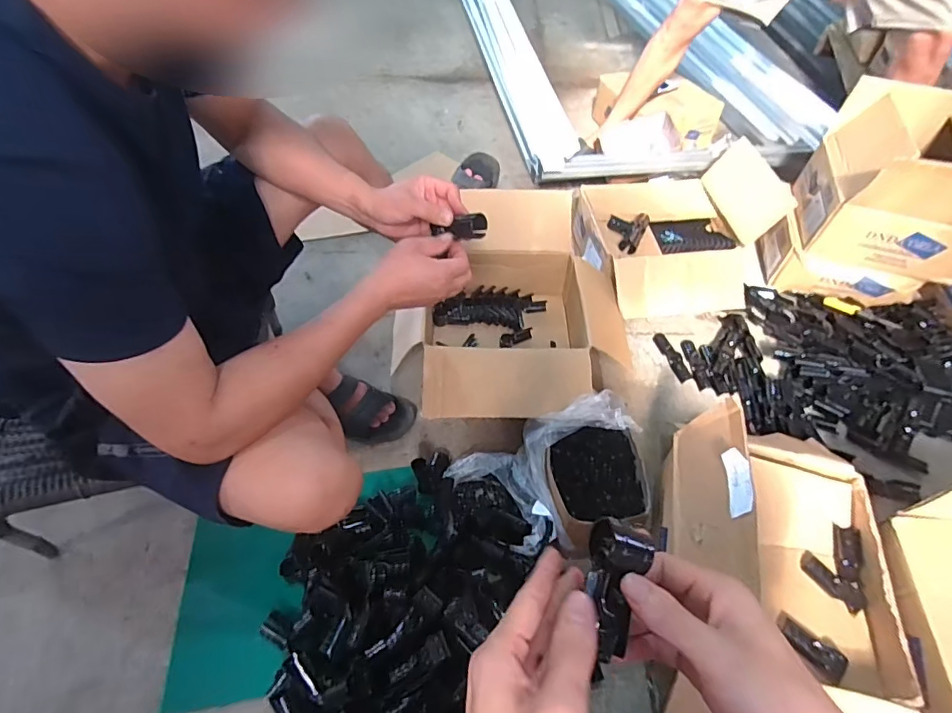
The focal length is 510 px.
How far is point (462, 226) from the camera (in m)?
0.675
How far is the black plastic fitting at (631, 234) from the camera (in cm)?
118.5
